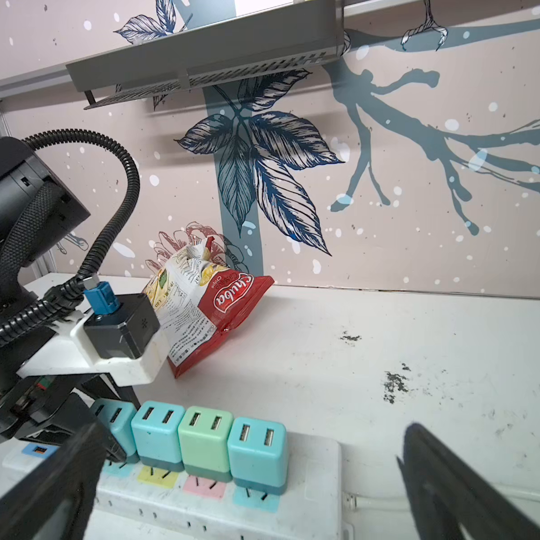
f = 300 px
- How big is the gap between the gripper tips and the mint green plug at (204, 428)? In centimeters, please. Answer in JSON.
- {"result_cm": 15.4}
